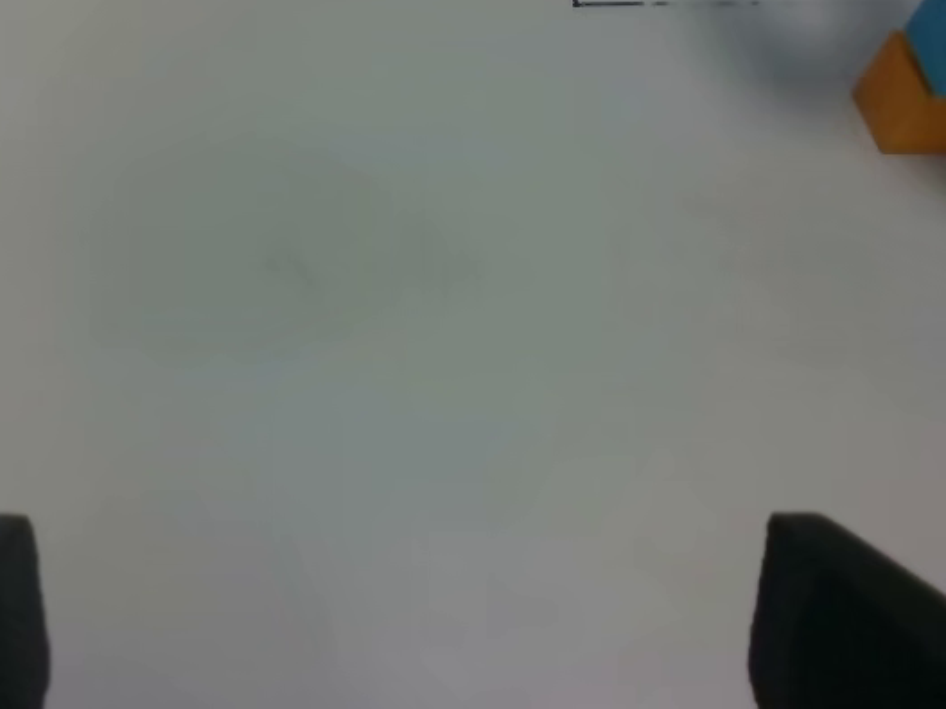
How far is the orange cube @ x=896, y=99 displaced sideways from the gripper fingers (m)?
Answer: 0.225 meters to the right
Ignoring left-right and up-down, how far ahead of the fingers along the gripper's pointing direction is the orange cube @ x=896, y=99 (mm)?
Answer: about 373 millimeters
